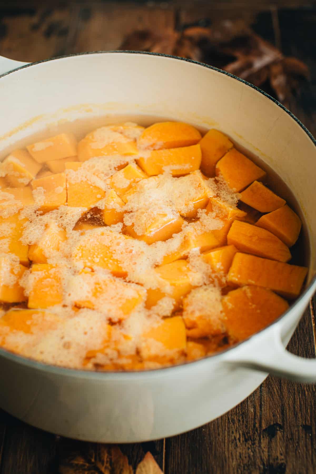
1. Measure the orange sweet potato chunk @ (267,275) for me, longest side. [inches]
2.0in
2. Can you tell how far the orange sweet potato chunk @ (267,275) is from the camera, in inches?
15.9in
